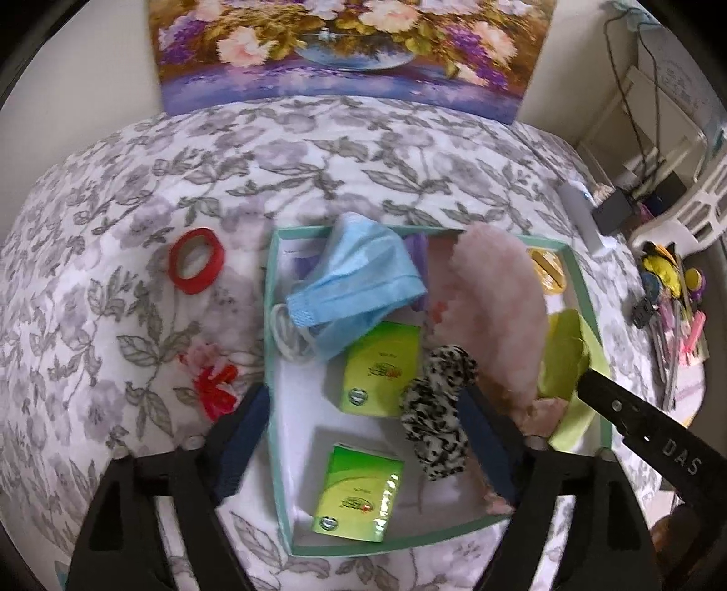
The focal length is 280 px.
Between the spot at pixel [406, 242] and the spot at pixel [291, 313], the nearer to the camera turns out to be the spot at pixel [291, 313].
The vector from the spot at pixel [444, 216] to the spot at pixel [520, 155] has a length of 223 mm.
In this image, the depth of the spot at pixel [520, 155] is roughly 327 mm.
